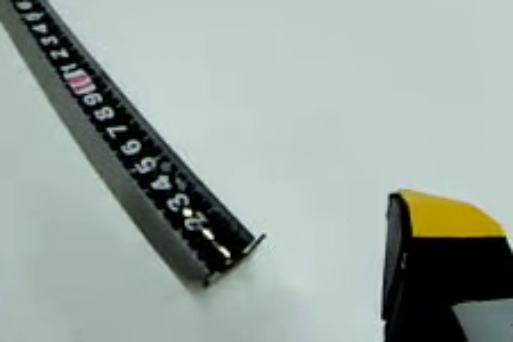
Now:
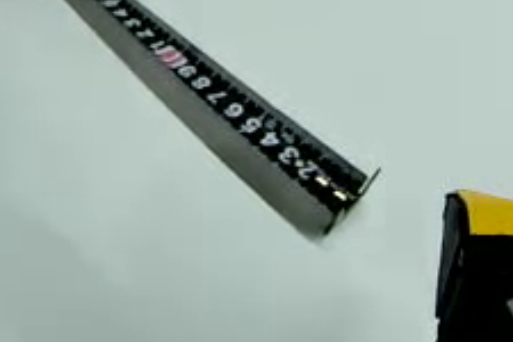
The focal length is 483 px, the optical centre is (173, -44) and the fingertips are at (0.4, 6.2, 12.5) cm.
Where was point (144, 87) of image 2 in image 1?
[54, 112]
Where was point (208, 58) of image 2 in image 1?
[115, 86]
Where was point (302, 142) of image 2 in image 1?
[193, 190]
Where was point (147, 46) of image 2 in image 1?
[57, 69]
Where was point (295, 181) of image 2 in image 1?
[178, 232]
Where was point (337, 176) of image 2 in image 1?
[223, 232]
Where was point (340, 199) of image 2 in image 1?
[224, 256]
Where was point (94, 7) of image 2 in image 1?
[17, 21]
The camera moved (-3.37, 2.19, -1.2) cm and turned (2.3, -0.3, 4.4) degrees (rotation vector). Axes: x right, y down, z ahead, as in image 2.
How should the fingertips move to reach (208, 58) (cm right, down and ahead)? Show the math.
In image 1: (115, 86)
Lens distortion: small
With the camera's turn undone = (115, 86) rotated by (-2.3, 0.3, -4.4) degrees = (128, 111)
Parallax in x = 128 − 208 = -80 px
Pixels from centre = 128 − 173 = -45 px
Depth = (focal length × move right − pixels from centre × move ahead) / parallax = (483 × (-3.37) − (-45) × (-1.2)) / (-80) = (-1627.71 − 54) / (-80) = -1681.71 / (-80) = 21.0 cm
Right of the camera = (x − centre x) × depth / focal length = (208 − 173) × 21.0 / 483 = 1.5 cm
Down from the camera = (y − centre y) × depth / focal length = (58 − (-44)) × 21.0 / 483 = 4.4 cm
Offset = (right, down, depth) − fingertips = (1.5, 4.4, 21.0) − (0.4, 6.2, 12.5) = (1.1, -1.8, 8.5) cm
Is that point where the fingertips would close? no
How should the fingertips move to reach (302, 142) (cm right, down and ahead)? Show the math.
In image 1: (193, 190)
Lens distortion: too large to triangulate
Estimated depth ≈ 17.4 cm
Right of the camera ≈ 5.0 cm
Down from the camera ≈ 7.2 cm
Offset = (right, down, depth) − fingertips = (5.0, 7.2, 17.4) − (0.4, 6.2, 12.5) = (4.6, 1.0, 4.9) cm
Is that point where the fingertips would close? no
